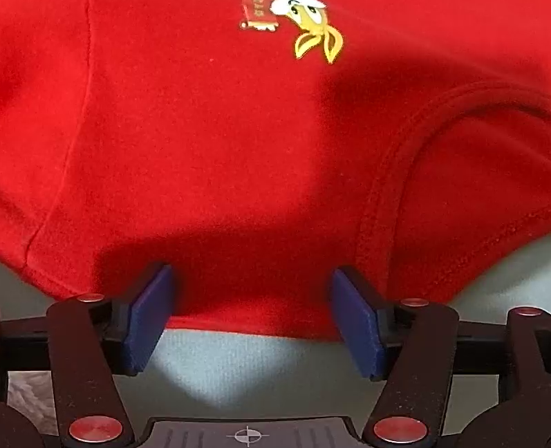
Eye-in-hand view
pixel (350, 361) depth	16.9 centimetres.
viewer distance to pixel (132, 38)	17.8 centimetres.
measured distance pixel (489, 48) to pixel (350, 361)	16.2 centimetres.
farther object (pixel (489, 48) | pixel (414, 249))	Pixel (489, 48).
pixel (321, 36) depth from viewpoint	19.8 centimetres.
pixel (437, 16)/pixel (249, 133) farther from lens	Pixel (437, 16).
